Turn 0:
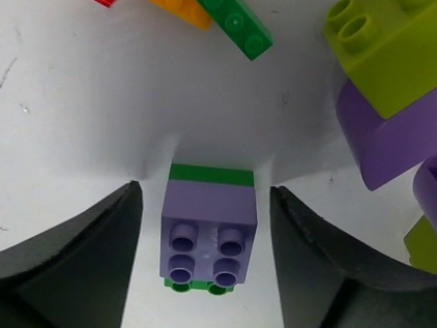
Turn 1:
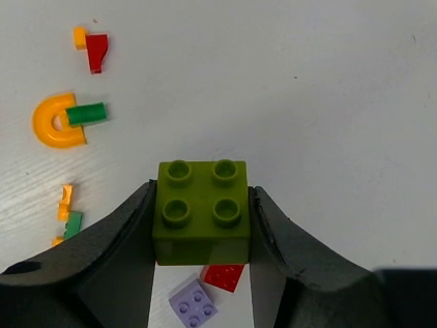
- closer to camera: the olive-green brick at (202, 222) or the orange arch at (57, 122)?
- the olive-green brick
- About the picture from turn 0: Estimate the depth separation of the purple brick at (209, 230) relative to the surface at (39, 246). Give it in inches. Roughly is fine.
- 2 in
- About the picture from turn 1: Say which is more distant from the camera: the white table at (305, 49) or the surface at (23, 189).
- the white table at (305, 49)
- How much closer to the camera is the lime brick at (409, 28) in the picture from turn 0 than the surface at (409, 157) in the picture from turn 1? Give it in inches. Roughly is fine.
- 14 in
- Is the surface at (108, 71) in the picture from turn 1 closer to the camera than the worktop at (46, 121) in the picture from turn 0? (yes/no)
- no
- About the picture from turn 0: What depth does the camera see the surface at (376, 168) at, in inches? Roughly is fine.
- 4 in
